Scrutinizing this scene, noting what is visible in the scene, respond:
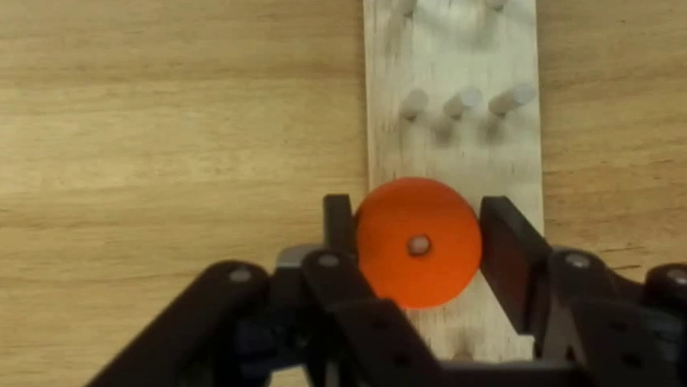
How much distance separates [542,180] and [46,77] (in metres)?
0.170

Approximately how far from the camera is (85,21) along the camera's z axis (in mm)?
195

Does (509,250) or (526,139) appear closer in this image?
(509,250)

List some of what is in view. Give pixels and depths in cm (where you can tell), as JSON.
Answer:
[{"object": "orange ring", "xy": [417, 276]}, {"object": "wooden stand", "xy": [456, 52], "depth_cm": 18.8}]

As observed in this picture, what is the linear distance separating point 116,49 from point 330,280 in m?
0.127

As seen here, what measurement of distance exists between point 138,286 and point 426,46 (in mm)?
127

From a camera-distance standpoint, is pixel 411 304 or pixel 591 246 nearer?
pixel 411 304

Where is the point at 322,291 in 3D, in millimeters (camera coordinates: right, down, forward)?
(-4, 19, 115)

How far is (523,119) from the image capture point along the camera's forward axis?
18.9cm

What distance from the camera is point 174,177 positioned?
7.85 inches

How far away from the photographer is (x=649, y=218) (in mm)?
206

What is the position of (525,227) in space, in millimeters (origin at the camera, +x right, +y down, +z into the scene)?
(44, 8, 148)

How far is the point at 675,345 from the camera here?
0.395 feet

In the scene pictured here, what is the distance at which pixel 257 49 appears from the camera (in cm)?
19.7

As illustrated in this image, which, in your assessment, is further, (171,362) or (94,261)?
(94,261)

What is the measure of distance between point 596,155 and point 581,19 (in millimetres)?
46

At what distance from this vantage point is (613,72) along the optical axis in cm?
20.2

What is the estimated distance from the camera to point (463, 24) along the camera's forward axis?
0.187 metres
